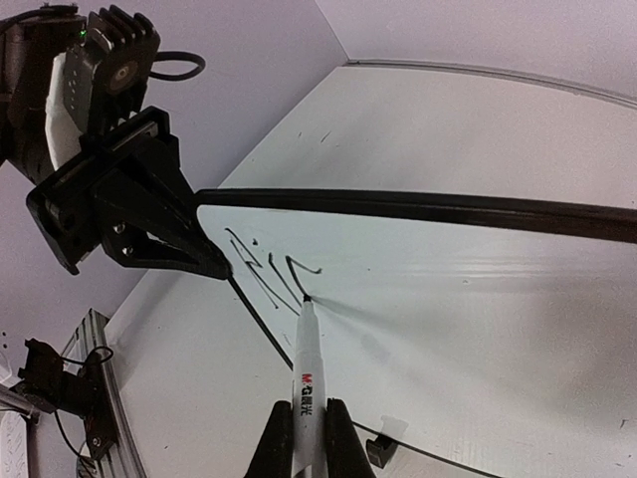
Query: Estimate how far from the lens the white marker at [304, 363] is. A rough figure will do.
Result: 11 centimetres
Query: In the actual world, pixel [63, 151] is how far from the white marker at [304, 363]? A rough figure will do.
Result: 16 centimetres
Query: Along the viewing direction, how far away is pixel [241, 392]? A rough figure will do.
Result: 34 centimetres
